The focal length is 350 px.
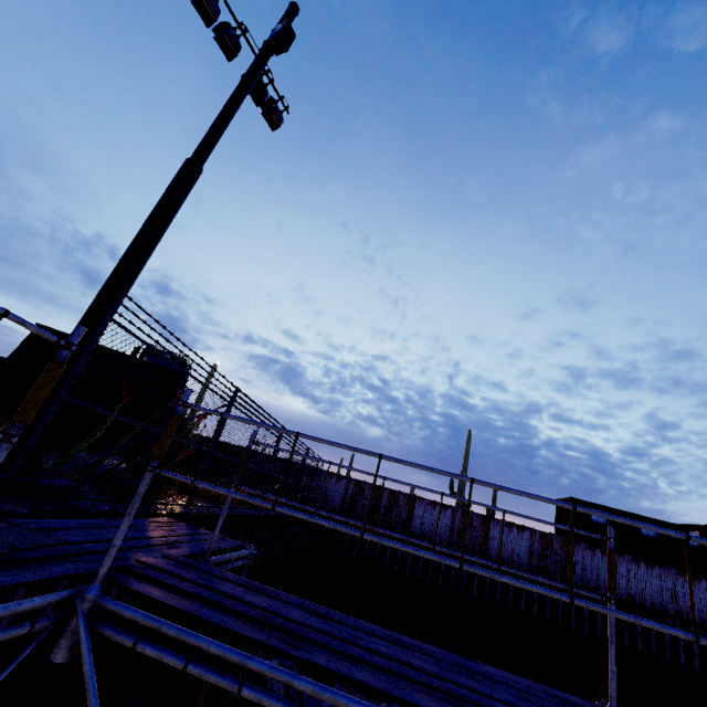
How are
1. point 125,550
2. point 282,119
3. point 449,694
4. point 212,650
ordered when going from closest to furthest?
point 212,650, point 449,694, point 125,550, point 282,119

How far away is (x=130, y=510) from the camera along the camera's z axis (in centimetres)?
245

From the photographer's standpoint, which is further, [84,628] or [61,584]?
[61,584]

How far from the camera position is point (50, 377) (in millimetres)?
1812

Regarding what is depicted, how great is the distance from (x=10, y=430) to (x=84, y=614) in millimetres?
1338

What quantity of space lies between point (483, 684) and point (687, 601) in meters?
22.5

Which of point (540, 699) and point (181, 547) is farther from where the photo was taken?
point (181, 547)

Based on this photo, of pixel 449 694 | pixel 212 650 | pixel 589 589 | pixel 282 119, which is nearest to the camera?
pixel 212 650

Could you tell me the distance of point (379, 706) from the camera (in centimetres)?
1396

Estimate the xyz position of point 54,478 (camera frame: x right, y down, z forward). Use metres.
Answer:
(-4.18, 1.75, 4.94)

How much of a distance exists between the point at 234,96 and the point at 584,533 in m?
9.24

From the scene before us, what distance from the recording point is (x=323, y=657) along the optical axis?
2215mm

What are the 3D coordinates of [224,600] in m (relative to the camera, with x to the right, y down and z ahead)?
(-0.98, 1.88, 2.69)

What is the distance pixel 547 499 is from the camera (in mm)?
2229

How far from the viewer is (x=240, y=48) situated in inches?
307

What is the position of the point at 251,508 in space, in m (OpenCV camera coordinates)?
(-3.08, 4.68, 10.66)

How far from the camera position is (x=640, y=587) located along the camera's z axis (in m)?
17.1

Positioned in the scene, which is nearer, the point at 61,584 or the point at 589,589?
the point at 61,584

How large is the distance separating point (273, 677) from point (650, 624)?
210cm

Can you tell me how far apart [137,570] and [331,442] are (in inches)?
74.0

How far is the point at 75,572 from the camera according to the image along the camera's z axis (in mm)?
2373

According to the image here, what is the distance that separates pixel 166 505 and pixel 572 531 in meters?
6.85

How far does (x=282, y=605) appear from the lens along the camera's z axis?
2941 millimetres
